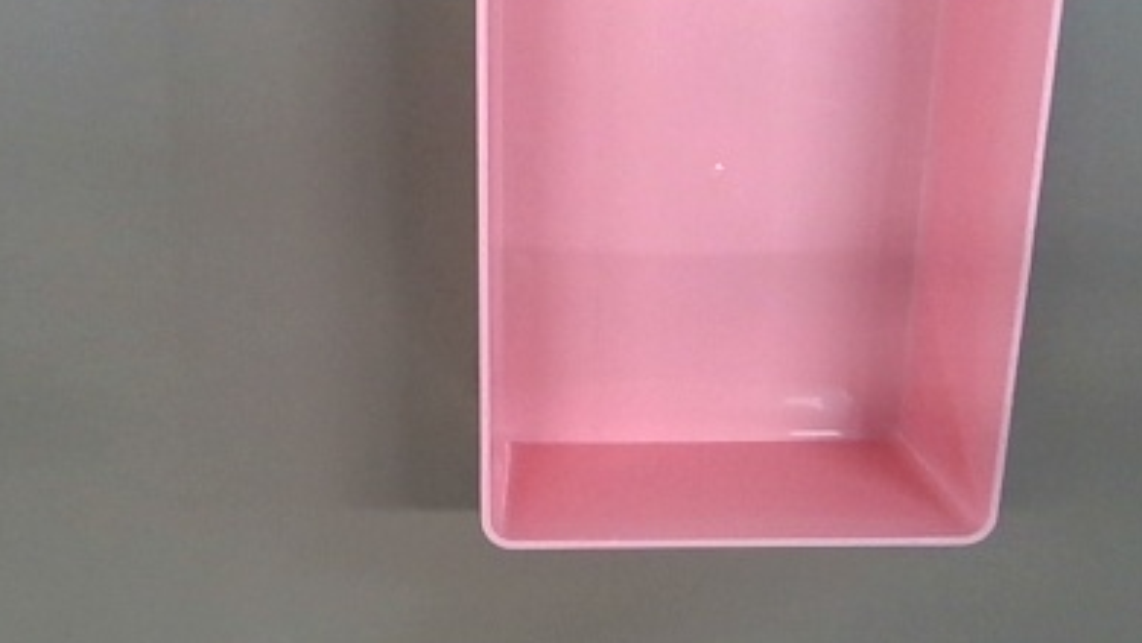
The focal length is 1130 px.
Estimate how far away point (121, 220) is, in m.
0.589
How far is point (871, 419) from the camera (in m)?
0.613
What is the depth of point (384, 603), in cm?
64.9
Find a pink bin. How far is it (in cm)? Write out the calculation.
Position in the image: (766, 33)
Edges: (479, 182), (1037, 177)
Size in pixels = √((1037 − 479)² + (182 − 177)²) = 558 px
Physical size ≈ 25.4 cm
Distance from the camera = focal length × physical size ÷ size in pixels = 1130 × 25.4 ÷ 558 = 51.4 cm
